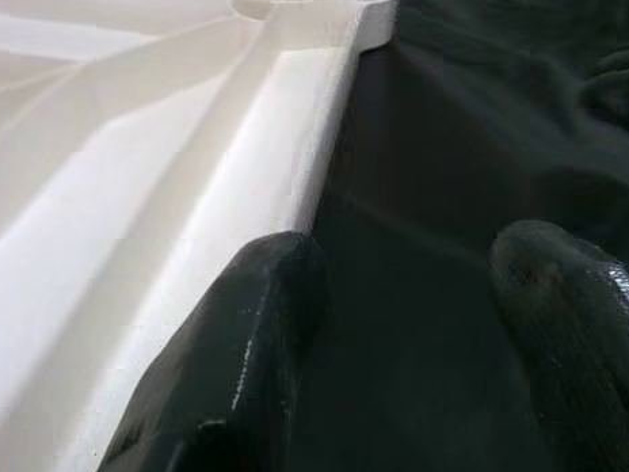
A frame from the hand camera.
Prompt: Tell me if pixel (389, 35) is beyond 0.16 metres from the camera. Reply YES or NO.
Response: YES.

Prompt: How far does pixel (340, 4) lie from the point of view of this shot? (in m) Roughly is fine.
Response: 0.34 metres.

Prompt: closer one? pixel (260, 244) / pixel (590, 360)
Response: Pixel (590, 360).

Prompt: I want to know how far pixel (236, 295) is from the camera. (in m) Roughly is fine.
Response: 0.07 metres.

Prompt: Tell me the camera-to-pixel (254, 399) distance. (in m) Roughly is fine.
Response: 0.06 metres.

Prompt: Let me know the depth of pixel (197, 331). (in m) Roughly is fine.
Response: 0.07 metres.

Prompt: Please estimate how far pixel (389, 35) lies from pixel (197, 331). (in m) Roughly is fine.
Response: 0.35 metres.

